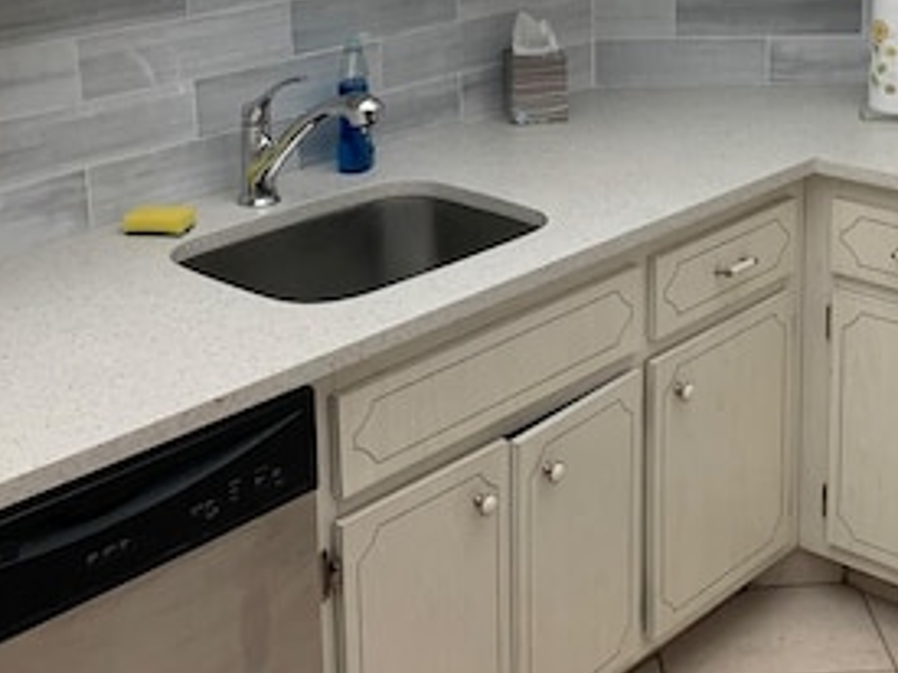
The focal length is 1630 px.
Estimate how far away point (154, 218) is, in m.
2.32
